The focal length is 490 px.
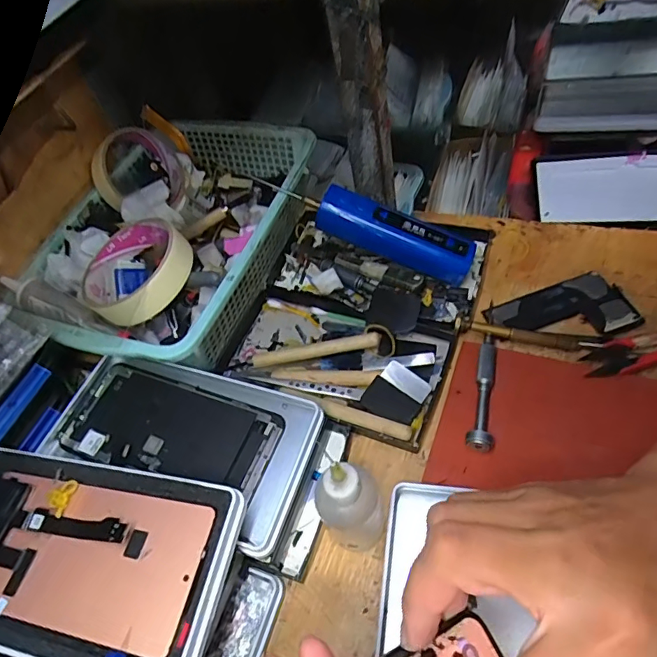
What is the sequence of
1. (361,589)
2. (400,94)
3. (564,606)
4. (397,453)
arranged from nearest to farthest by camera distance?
(564,606) < (361,589) < (397,453) < (400,94)

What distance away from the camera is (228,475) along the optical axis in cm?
31.7

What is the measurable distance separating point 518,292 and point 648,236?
119 mm

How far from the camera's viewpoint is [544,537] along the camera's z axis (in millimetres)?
185

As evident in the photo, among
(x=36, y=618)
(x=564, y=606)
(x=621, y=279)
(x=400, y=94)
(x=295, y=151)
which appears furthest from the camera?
(x=400, y=94)

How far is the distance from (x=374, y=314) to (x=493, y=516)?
0.715ft

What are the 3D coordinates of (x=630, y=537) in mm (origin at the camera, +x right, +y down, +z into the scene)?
(116, 80, 188)

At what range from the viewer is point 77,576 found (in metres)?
0.263

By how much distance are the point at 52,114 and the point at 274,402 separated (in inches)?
11.90

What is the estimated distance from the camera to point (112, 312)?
13.50 inches

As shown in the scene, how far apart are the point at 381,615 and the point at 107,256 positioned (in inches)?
12.40

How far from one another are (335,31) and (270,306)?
213mm

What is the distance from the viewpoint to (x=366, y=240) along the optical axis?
40.1 cm

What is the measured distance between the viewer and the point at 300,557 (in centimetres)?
31.4

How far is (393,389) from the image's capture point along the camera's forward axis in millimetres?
357

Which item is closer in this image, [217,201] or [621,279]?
[621,279]

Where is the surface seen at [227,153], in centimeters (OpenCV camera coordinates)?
(-10.4, -18.0, 50.1)

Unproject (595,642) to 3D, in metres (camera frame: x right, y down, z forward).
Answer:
(0.089, 0.105, 0.163)

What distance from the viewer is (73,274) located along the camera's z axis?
0.412 metres

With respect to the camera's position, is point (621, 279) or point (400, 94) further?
point (400, 94)

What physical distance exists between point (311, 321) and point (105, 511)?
208mm

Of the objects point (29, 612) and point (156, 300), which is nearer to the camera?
point (29, 612)

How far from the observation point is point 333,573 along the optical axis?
1.006 feet
